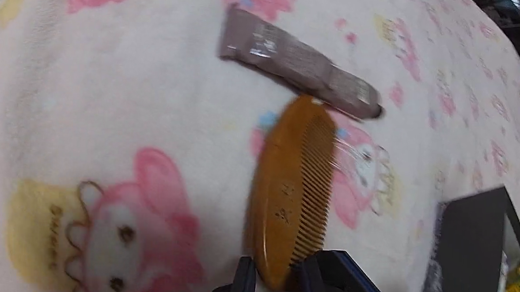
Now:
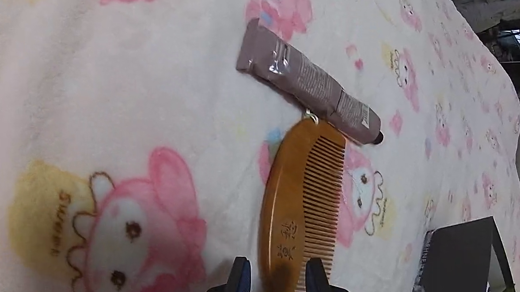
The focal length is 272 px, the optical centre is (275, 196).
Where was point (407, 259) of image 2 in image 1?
[418, 235]
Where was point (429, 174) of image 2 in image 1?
[436, 145]
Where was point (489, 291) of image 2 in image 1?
[505, 262]
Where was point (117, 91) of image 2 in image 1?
[95, 97]
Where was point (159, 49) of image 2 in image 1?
[134, 49]
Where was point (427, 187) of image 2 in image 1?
[435, 159]
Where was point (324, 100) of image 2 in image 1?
[315, 78]
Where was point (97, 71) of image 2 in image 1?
[73, 81]
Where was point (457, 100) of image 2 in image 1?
[459, 68]
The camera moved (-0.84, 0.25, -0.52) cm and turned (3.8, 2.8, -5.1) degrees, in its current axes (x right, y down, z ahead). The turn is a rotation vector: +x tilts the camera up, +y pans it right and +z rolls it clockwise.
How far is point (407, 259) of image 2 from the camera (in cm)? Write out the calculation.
Match in image 1: (418, 235)
Lens distortion: too large to triangulate
Depth by eye ≈ 23.8 cm
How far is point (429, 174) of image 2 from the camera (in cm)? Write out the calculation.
Match in image 1: (436, 145)
Lens distortion: too large to triangulate
Depth by eye ≈ 29.4 cm
